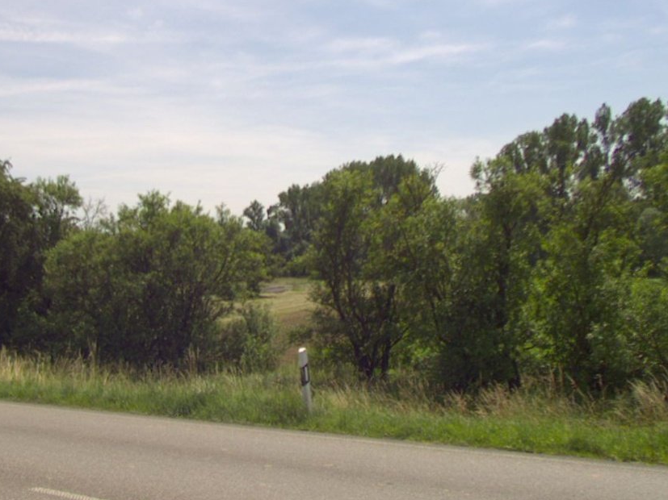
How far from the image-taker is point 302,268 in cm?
2038

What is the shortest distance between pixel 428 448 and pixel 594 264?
8626mm

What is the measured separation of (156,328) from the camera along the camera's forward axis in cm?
2286

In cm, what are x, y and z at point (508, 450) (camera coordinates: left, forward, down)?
(-177, 880, 204)

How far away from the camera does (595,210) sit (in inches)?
670

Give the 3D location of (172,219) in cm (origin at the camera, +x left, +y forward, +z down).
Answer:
(452, 2244, -86)

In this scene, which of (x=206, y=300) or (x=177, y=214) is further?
(x=206, y=300)

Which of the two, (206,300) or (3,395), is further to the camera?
(206,300)

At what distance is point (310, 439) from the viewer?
9344 mm

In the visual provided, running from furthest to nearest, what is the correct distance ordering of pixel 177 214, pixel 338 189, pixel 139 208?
pixel 139 208
pixel 177 214
pixel 338 189

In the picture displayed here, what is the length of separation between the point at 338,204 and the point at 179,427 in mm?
10056

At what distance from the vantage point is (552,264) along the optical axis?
18.2 meters

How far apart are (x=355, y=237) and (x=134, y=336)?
7.78m

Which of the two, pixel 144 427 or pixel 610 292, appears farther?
pixel 610 292

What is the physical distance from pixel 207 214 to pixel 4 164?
10.1 metres

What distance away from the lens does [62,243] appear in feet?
85.7

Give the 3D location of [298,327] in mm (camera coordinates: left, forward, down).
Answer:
(914, 20314, 1878)

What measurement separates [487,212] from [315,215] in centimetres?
397

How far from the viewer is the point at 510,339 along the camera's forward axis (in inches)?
669

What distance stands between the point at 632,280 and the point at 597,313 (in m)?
1.23

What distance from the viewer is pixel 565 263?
669 inches

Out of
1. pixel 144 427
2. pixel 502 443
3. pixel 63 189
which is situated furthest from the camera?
pixel 63 189

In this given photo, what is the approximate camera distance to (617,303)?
15.9 metres
